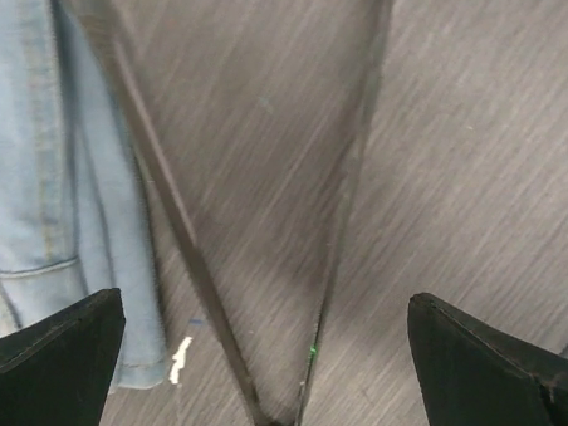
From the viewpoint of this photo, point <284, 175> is 9 inches away.
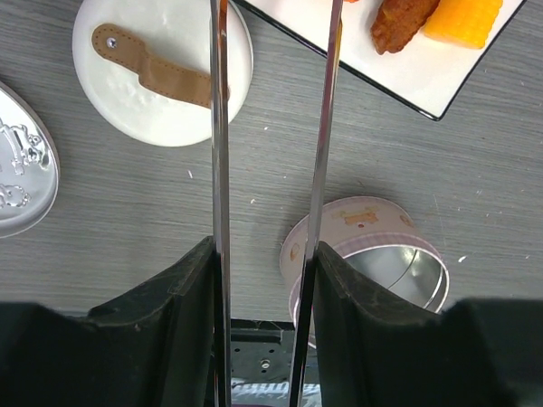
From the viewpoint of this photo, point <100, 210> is 11 inches away.
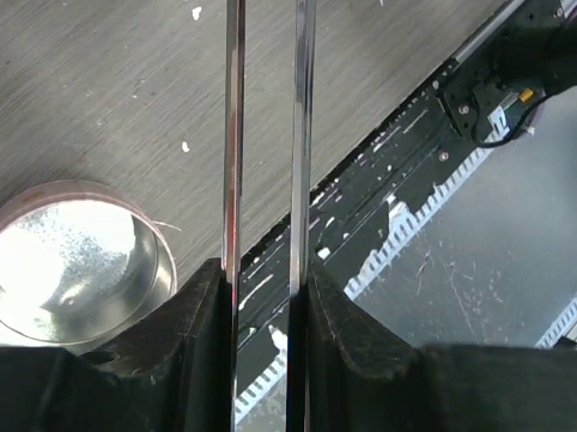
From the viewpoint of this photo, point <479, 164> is 22 inches away.
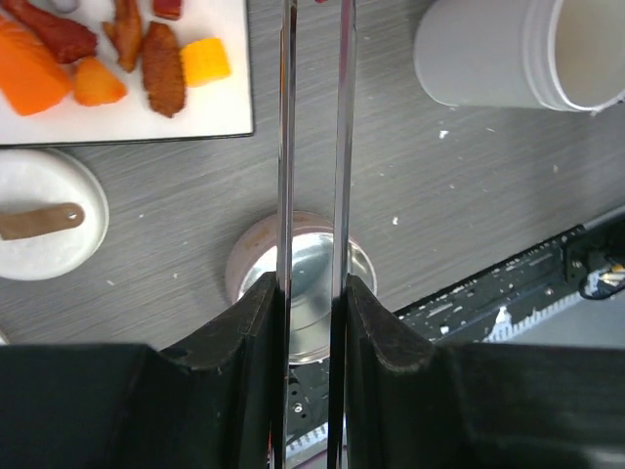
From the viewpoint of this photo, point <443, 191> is 17 inches away.
